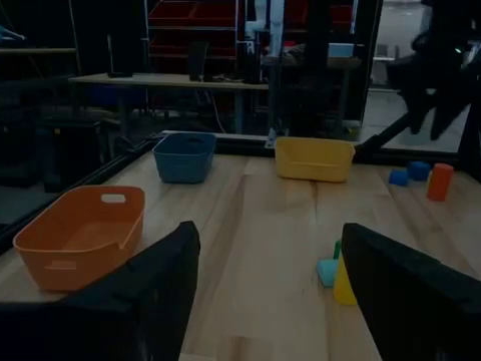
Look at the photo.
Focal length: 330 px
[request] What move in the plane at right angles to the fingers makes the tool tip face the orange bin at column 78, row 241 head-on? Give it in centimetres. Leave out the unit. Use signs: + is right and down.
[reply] [-22.6, 15.3]
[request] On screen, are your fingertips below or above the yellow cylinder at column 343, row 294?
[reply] above
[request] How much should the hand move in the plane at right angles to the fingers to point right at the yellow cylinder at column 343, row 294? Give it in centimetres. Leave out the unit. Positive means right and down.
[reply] [8.6, 16.0]
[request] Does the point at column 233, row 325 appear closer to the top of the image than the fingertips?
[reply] no
